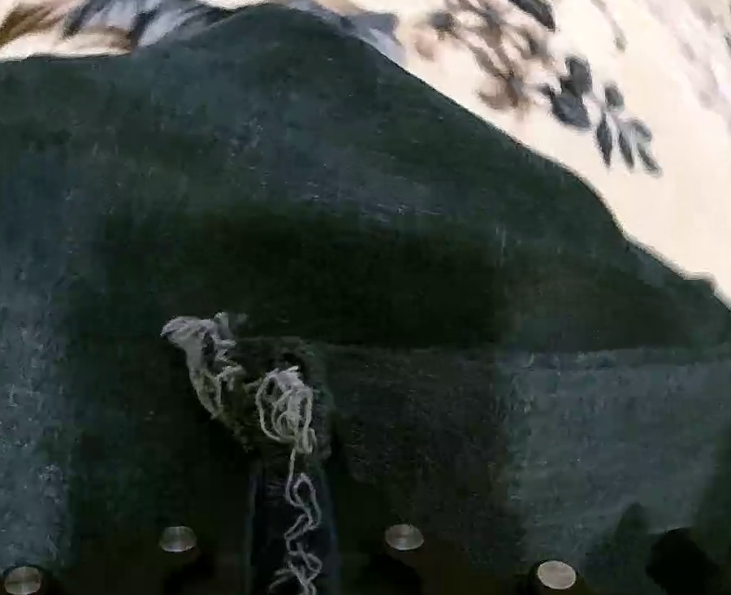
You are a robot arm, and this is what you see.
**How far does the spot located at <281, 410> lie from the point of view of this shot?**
11.3 cm

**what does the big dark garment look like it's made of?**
dark denim-like fabric

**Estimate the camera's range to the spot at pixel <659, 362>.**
16.0 cm

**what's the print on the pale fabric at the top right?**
It has a floral print with dark leafy sprigs and brownish flowers on a cream background.

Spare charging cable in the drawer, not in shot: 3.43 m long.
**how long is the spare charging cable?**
3.43 m

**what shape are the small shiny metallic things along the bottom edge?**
round, like small discs

